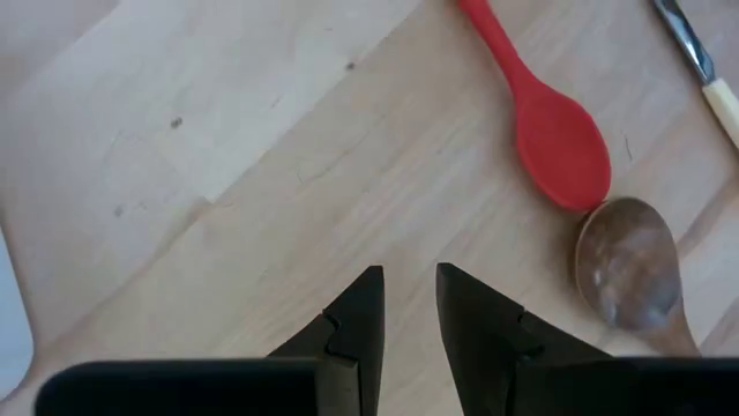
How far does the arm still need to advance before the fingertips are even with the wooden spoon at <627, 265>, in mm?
60 millimeters
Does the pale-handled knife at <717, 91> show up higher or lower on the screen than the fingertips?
Higher
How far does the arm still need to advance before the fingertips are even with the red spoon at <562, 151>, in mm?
83 millimeters
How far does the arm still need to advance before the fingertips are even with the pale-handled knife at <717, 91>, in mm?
115 millimeters
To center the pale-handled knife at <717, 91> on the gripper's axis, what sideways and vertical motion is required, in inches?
6.9 inches to the right, 1.9 inches up
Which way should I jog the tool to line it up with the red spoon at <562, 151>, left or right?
Right
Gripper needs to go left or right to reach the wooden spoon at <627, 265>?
Right
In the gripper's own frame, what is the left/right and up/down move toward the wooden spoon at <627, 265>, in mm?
110 millimeters to the right, 28 millimeters down
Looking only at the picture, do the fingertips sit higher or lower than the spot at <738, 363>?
Higher
